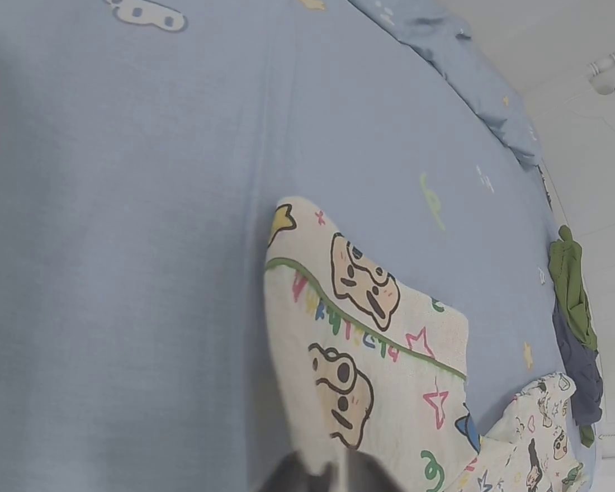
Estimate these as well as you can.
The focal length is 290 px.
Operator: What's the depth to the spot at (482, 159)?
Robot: approximately 400 mm
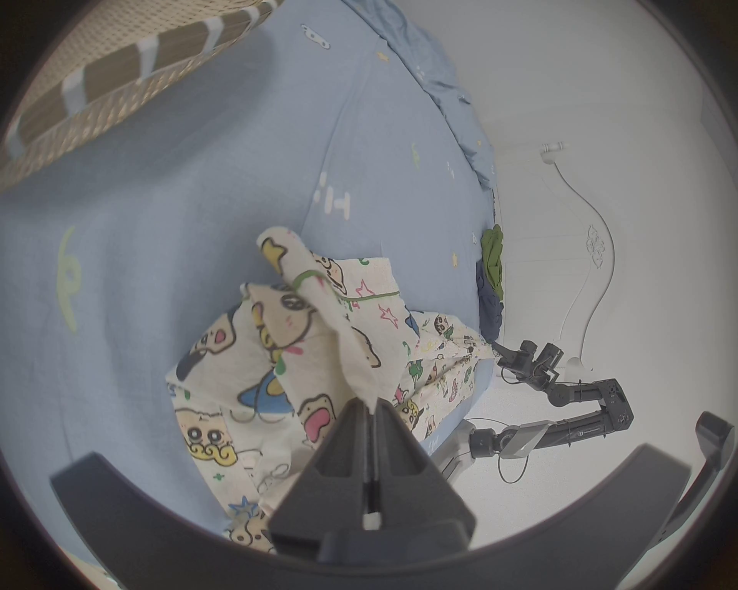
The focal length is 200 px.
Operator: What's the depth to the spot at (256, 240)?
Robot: approximately 118 mm
